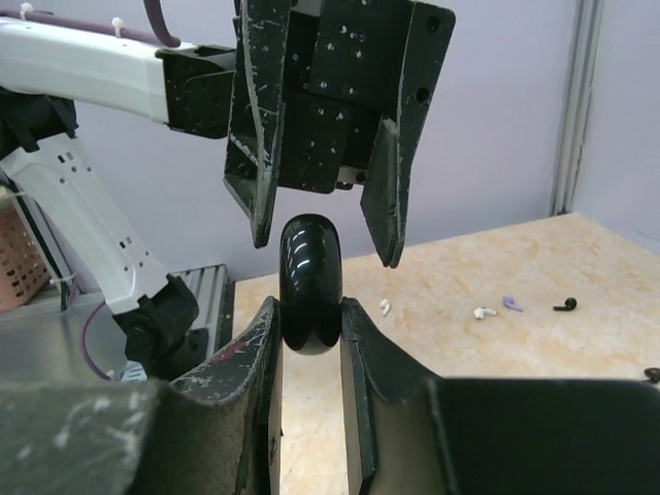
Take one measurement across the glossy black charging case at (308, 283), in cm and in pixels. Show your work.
Actual size ≈ 1.9 cm
Endpoints: (279, 283), (341, 283)
Size in pixels = 341 - 279 = 62 px
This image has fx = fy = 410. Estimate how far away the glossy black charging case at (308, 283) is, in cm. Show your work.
Distance = focal length · actual size / size in pixels = 410 · 1.9 / 62 = 12.6 cm
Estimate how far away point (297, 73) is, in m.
0.199
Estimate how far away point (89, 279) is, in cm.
77.4
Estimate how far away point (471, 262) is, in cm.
71.2
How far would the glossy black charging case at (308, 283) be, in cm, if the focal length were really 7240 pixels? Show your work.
Distance = focal length · actual size / size in pixels = 7240 · 1.9 / 62 = 221.9 cm
